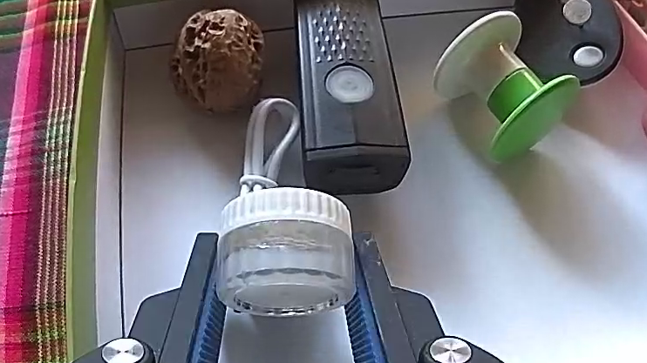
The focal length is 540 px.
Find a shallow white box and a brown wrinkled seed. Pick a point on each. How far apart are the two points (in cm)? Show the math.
Shallow white box: at (545, 288), depth: about 12.7 cm
Brown wrinkled seed: at (215, 62), depth: about 14.5 cm
Gap in the image plane: about 10.8 cm
Depth gap = 14.5 - 12.7 = 1.8 cm
Straight-line distance = sqrt(gap in the image plane^2 + depth gap^2) = sqrt(10.8^2 + 1.8^2) = 10.9 cm
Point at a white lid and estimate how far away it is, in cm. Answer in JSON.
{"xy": [282, 209], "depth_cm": 9.9}
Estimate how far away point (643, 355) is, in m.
0.112
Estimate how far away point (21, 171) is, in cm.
15.4
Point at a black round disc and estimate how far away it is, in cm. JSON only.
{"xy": [571, 36], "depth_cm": 16.3}
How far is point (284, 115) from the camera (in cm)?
15.4
